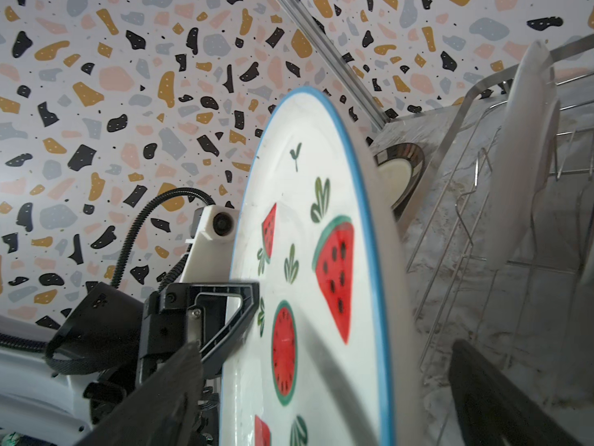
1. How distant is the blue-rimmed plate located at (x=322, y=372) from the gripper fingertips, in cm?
0.9 centimeters
